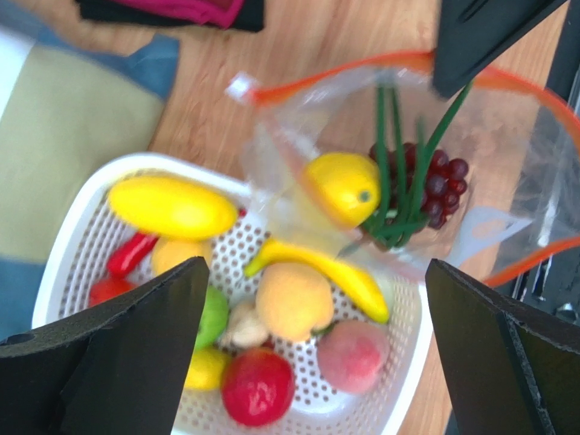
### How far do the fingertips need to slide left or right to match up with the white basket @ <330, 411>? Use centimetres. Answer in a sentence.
I'd say 1.4 centimetres right.

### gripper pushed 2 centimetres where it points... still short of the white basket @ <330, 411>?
yes

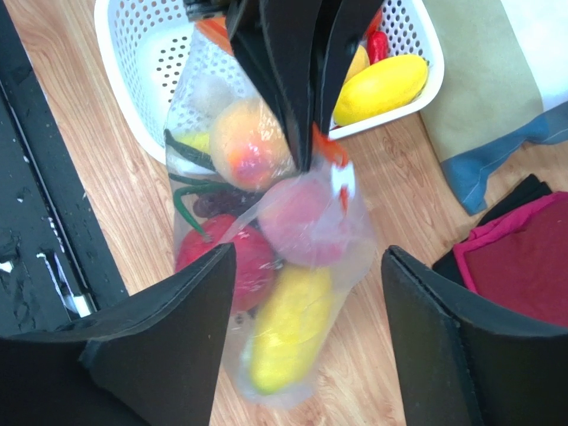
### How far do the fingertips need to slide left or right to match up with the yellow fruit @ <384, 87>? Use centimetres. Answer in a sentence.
I'd say 8.5 centimetres right.

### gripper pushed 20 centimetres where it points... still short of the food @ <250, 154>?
no

